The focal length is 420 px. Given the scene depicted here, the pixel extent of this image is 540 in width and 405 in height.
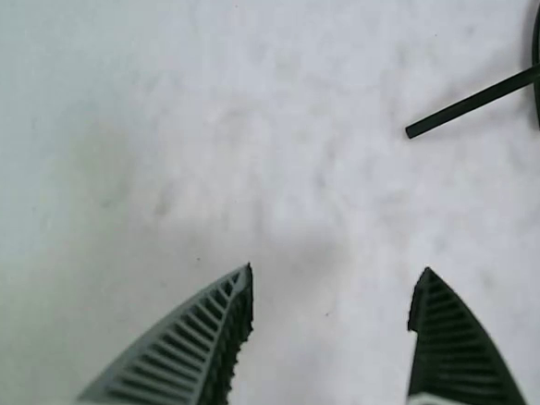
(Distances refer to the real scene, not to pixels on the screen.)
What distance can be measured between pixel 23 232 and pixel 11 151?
0.035 m

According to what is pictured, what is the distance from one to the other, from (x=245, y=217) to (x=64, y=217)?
0.237 feet

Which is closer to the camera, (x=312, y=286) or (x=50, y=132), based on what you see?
(x=312, y=286)

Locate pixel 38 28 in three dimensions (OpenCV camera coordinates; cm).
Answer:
(-9.9, -7.5, 18.0)

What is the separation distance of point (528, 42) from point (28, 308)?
208 mm

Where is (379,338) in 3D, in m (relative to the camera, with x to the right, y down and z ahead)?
(0.037, 0.046, 0.142)

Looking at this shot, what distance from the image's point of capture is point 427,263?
0.143 m

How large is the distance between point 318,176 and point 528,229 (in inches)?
2.81

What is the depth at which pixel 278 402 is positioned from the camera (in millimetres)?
143

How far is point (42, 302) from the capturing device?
0.526 feet

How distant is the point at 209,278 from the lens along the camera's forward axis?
0.153 m

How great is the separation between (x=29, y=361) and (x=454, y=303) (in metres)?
0.149

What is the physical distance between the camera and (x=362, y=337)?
0.468ft

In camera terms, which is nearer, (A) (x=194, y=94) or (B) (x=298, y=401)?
(B) (x=298, y=401)

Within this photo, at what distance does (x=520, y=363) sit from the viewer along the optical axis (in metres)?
0.135

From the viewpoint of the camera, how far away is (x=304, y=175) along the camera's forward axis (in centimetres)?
15.4

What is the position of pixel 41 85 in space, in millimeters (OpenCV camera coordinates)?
(-96, -49, 176)

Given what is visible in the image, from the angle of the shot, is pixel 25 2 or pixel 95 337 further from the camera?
pixel 25 2

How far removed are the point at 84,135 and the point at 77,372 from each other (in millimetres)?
90

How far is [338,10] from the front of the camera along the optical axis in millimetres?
162

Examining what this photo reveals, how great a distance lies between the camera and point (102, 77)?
0.565 ft
